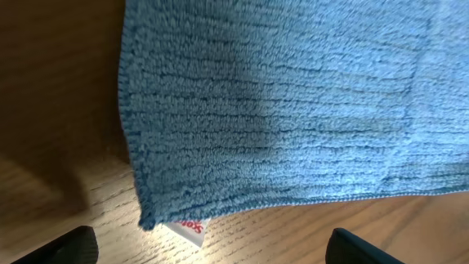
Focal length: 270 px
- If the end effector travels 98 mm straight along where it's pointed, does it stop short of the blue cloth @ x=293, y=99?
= Nope.
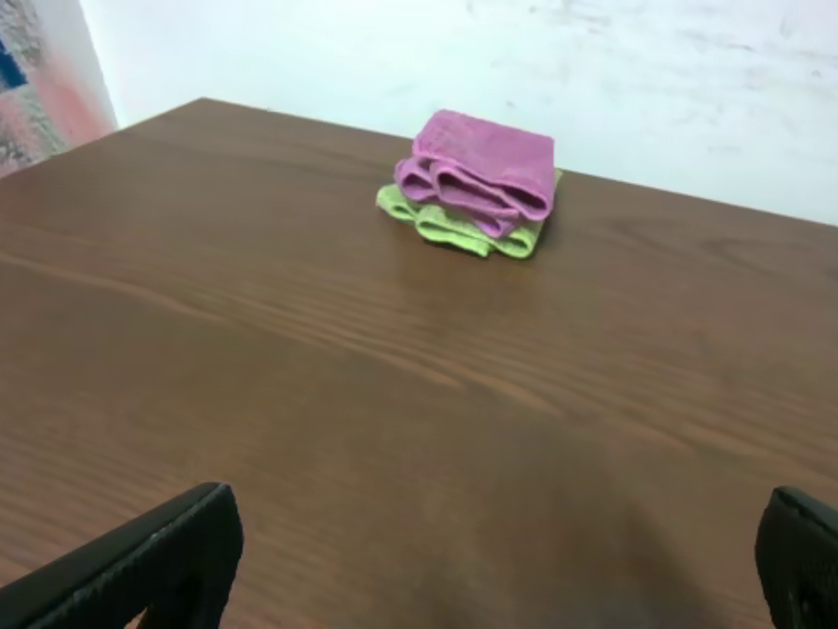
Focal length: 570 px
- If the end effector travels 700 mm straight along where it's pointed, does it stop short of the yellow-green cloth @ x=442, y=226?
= Nope.
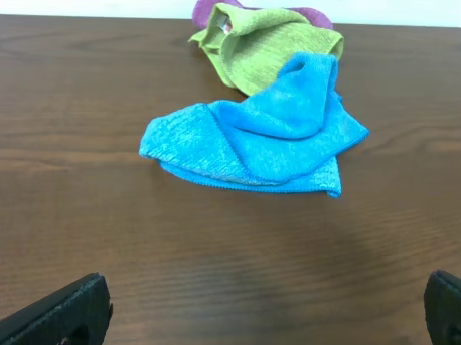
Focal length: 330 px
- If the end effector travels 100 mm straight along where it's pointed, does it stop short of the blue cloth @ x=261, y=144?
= Yep.
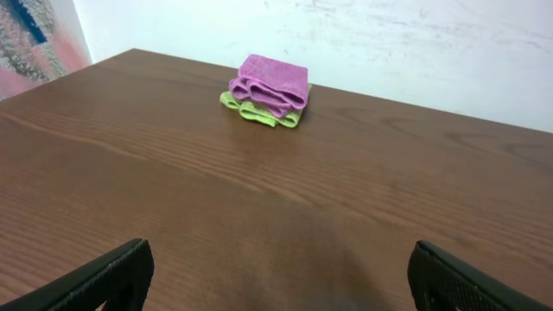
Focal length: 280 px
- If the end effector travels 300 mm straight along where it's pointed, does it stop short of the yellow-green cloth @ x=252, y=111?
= Yep.
